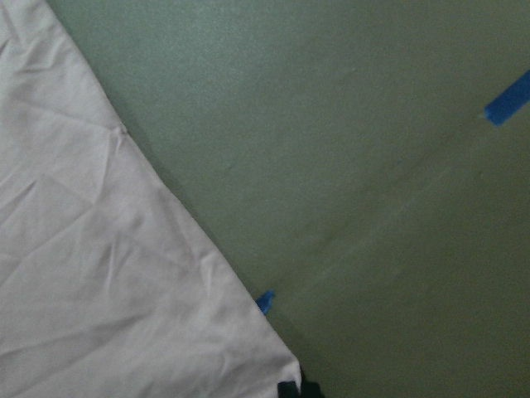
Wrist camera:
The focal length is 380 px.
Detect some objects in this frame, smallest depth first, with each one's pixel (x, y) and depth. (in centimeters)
blue tape: [264, 302], 16.3 cm
blue tape: [513, 99], 16.9 cm

